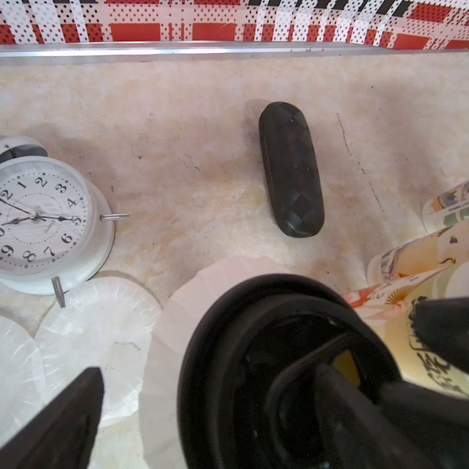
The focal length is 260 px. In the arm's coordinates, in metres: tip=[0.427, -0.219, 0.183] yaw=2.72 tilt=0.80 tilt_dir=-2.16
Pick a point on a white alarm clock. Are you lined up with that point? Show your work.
White alarm clock: at (30, 219)
Spot straight below the gripper: (207, 380)
Error right in the image: about -0.131 m
Error up in the image: about 0.099 m
Image right, in the arm's axes = (cos(yaw), sin(yaw)) = (cos(2.72), sin(2.72)) = (-0.912, 0.409)
Image up, in the arm's axes = (-sin(yaw), cos(yaw)) = (-0.409, -0.912)
Move = error right * image right + error up * image up = -0.131 * (-0.912, 0.409) + 0.099 * (-0.409, -0.912) = (0.079, -0.144) m
Goal = tip + move = (0.427, -0.219) + (0.079, -0.144) = (0.506, -0.363) m
Distance to move = sqrt(0.079^2 + (-0.144)^2) = 0.164 m
Lined up (within 0.02 m)? 0.164 >= 0.02, so no
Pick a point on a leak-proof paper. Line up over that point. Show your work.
Leak-proof paper: at (205, 292)
Spot straight below the gripper: (207, 380)
Error right in the image: about 0.000 m
Error up in the image: about 0.029 m
Image right, in the arm's axes = (cos(yaw), sin(yaw)) = (cos(2.72), sin(2.72)) = (-0.912, 0.409)
Image up, in the arm's axes = (-sin(yaw), cos(yaw)) = (-0.409, -0.912)
Move = error right * image right + error up * image up = 0.000 * (-0.912, 0.409) + 0.029 * (-0.409, -0.912) = (-0.012, -0.026) m
Goal = tip + move = (0.427, -0.219) + (-0.012, -0.026) = (0.415, -0.245) m
Distance to move = sqrt((-0.012)^2 + (-0.026)^2) = 0.029 m
Lined up before the move (within 0.02 m)? 0.029 >= 0.02, so no
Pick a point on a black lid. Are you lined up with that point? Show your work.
Black lid: at (217, 333)
Spot straight below the gripper: (207, 380)
Error right in the image: about 0.004 m
Error up in the image: about 0.015 m
Image right, in the arm's axes = (cos(yaw), sin(yaw)) = (cos(2.72), sin(2.72)) = (-0.912, 0.409)
Image up, in the arm's axes = (-sin(yaw), cos(yaw)) = (-0.409, -0.912)
Move = error right * image right + error up * image up = 0.004 * (-0.912, 0.409) + 0.015 * (-0.409, -0.912) = (-0.010, -0.012) m
Goal = tip + move = (0.427, -0.219) + (-0.010, -0.012) = (0.417, -0.231) m
Distance to move = sqrt((-0.010)^2 + (-0.012)^2) = 0.016 m
Lined up (within 0.02 m)? 0.016 < 0.02, so yes
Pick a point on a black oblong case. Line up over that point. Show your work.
Black oblong case: at (290, 170)
Spot straight below the gripper: (207, 380)
Error right in the image: about 0.120 m
Error up in the image: about 0.171 m
Image right, in the arm's axes = (cos(yaw), sin(yaw)) = (cos(2.72), sin(2.72)) = (-0.912, 0.409)
Image up, in the arm's axes = (-sin(yaw), cos(yaw)) = (-0.409, -0.912)
Move = error right * image right + error up * image up = 0.120 * (-0.912, 0.409) + 0.171 * (-0.409, -0.912) = (-0.179, -0.107) m
Goal = tip + move = (0.427, -0.219) + (-0.179, -0.107) = (0.248, -0.326) m
Distance to move = sqrt((-0.179)^2 + (-0.107)^2) = 0.209 m
Lined up before the move (within 0.02 m)? 0.209 >= 0.02, so no
